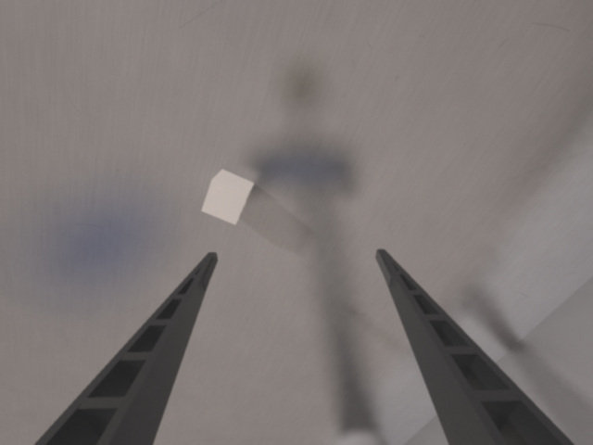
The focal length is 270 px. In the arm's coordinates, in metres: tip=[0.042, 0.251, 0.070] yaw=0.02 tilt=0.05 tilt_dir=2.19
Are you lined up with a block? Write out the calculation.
Block: pixel (227, 197)
Spot straight below the gripper: (297, 219)
Gap right in the image ≈ -0.049 m
Gap up in the image ≈ 0.031 m
Image right, in the arm's axes = (cos(yaw), sin(yaw)) = (cos(0.02), sin(0.02)) = (1.000, 0.020)
Image up, in the arm's axes = (-sin(yaw), cos(yaw)) = (-0.020, 1.000)
Move = gap right * image right + gap up * image up = -0.049 * (1.000, 0.020) + 0.031 * (-0.020, 1.000) = (-0.050, 0.030) m
Goal = tip + move = (0.042, 0.251) + (-0.050, 0.030) = (-0.008, 0.281) m
Length of the move = sqrt((-0.050)^2 + 0.030^2) = 0.058 m
Lined up (within 0.02 m)? 0.058 >= 0.02, so no
